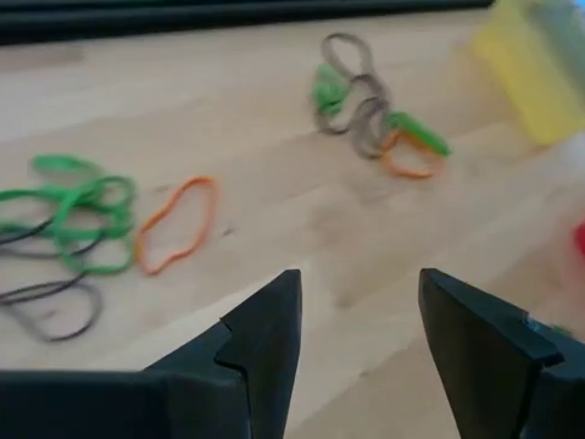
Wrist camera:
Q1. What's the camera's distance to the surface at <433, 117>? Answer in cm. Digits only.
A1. 40.2

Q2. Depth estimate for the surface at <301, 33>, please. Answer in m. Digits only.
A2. 0.373

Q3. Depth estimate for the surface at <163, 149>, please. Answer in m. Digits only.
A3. 0.283

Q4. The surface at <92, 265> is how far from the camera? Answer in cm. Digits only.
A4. 24.0

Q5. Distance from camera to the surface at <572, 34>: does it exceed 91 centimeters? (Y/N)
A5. N.

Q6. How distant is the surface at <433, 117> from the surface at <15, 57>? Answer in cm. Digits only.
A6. 35.2

